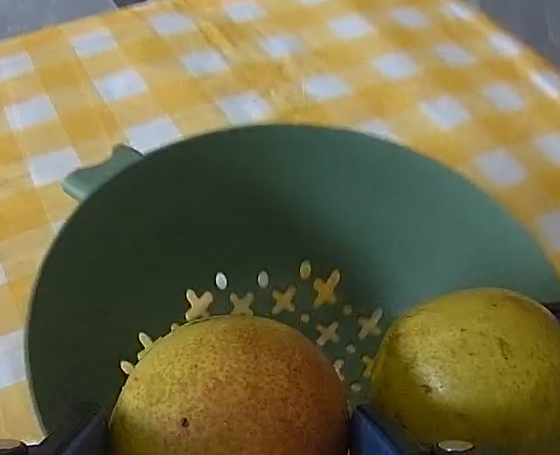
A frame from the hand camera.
The distance from the camera to the spot at pixel [39, 327] is 0.202 m.
Looking at the spot at pixel [443, 14] and the spot at pixel [406, 306], the camera sits closer to the spot at pixel [406, 306].
From where the picture was taken, the spot at pixel [237, 296] is about 0.312 m away.
Of the spot at pixel [152, 246] and the spot at pixel [15, 209], the more remote from the camera is the spot at pixel [15, 209].
The distance from the camera to the spot at pixel [200, 261] is 0.295 m.
The spot at pixel [152, 246] lies at a distance from the spot at pixel [406, 306] of about 0.123 m.
